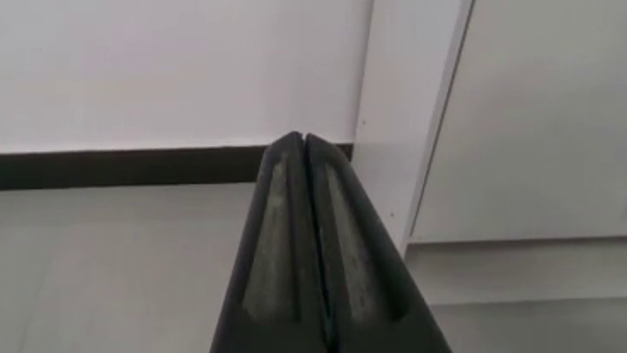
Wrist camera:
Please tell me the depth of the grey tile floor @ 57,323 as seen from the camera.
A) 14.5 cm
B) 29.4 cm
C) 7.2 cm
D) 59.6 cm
D
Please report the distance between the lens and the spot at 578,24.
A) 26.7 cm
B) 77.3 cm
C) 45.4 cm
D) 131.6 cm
C
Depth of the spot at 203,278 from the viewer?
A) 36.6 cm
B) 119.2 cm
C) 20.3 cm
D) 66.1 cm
D
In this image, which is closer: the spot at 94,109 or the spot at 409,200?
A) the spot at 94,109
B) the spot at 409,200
B
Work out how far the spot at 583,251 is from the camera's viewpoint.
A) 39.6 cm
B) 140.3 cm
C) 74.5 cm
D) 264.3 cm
C
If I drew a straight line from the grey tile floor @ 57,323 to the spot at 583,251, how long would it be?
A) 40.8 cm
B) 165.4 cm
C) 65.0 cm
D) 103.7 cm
C
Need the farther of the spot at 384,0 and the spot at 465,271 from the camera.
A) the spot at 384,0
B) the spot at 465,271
B
